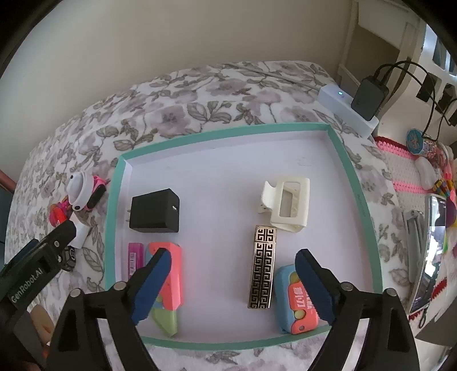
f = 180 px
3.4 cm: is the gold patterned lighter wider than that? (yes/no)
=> No
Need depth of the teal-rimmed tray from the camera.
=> 20.1 cm
